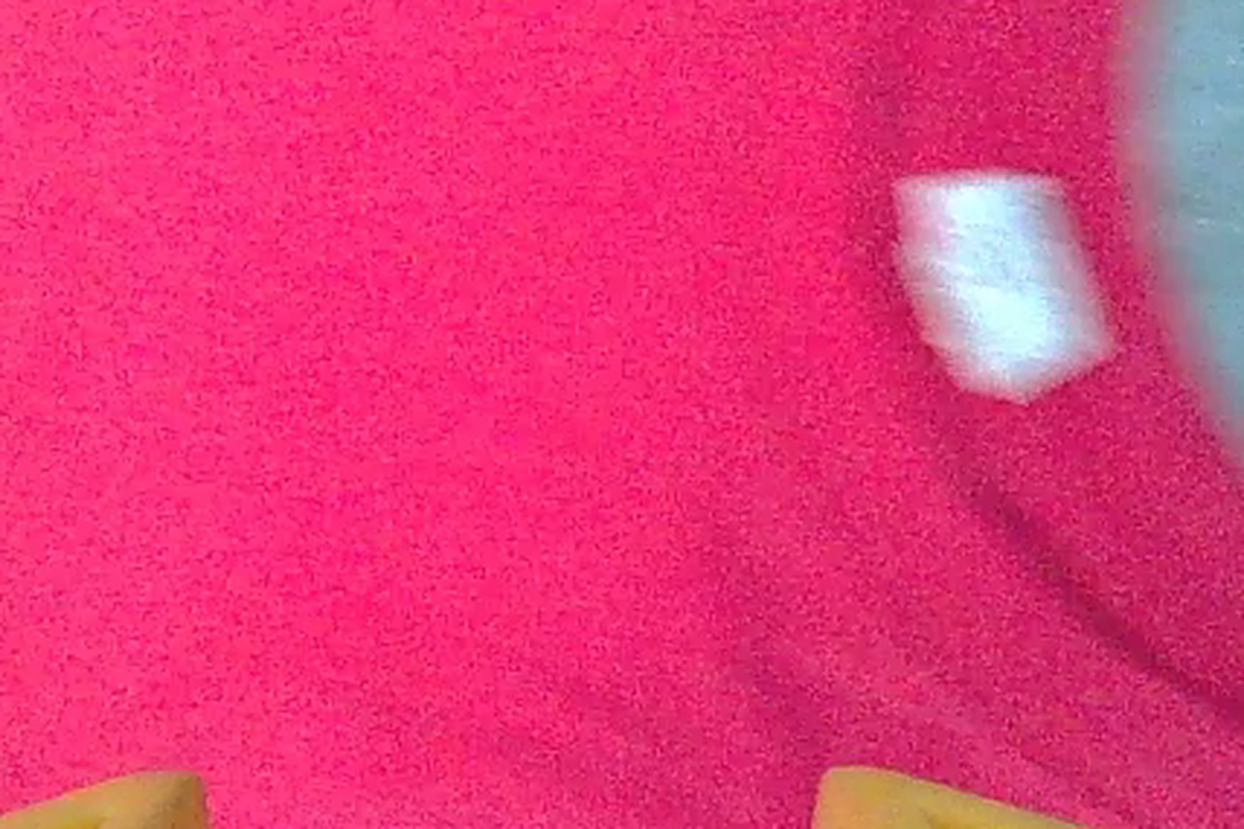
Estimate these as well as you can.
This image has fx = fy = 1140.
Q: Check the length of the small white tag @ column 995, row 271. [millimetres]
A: I'd guess 35 millimetres.
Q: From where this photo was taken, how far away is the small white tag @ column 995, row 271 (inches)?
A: Roughly 6.6 inches.
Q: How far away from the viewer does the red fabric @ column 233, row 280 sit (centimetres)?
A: Close to 22.9 centimetres.
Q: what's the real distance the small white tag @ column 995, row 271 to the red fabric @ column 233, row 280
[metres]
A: Roughly 0.141 metres.
